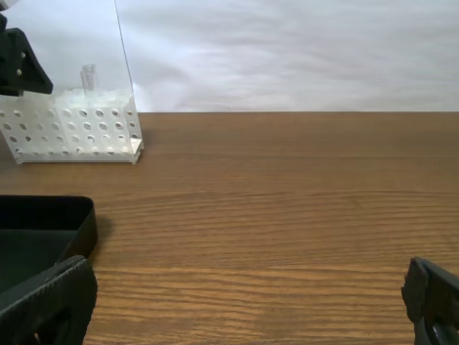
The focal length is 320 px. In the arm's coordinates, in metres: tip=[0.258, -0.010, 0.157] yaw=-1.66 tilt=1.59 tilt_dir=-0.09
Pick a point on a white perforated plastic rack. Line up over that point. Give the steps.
White perforated plastic rack: at (75, 125)
Spot straight below the gripper: below the picture
Error right in the picture ~ -0.259 m
Error up in the picture ~ 0.321 m
Picture right, in the arm's axes = (cos(yaw), sin(yaw)) = (cos(-1.66), sin(-1.66)) = (-0.089, -0.996)
Picture up, in the arm's axes = (-sin(yaw), cos(yaw)) = (0.996, -0.089)
Move = error right * picture right + error up * picture up = -0.259 * (-0.089, -0.996) + 0.321 * (0.996, -0.089) = (0.343, 0.229) m
New position = tip + move = (0.258, -0.010) + (0.343, 0.229) = (0.601, 0.219) m
Length of the move = sqrt(0.343**2 + 0.229**2) = 0.412 m
Lined up before the move (within 0.02 m)? 0.412 >= 0.02, so no
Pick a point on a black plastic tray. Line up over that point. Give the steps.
Black plastic tray: at (8, 235)
Spot straight below the gripper: below the picture
Error right in the picture ~ -0.273 m
Error up in the picture ~ 0.170 m
Picture right, in the arm's axes = (cos(yaw), sin(yaw)) = (cos(-1.66), sin(-1.66)) = (-0.089, -0.996)
Picture up, in the arm's axes = (-sin(yaw), cos(yaw)) = (0.996, -0.089)
Move = error right * picture right + error up * picture up = -0.273 * (-0.089, -0.996) + 0.170 * (0.996, -0.089) = (0.194, 0.257) m
New position = tip + move = (0.258, -0.010) + (0.194, 0.257) = (0.452, 0.247) m
Length of the move = sqrt(0.194**2 + 0.257**2) = 0.322 m
Lined up before the move (within 0.02 m)? 0.322 >= 0.02, so no
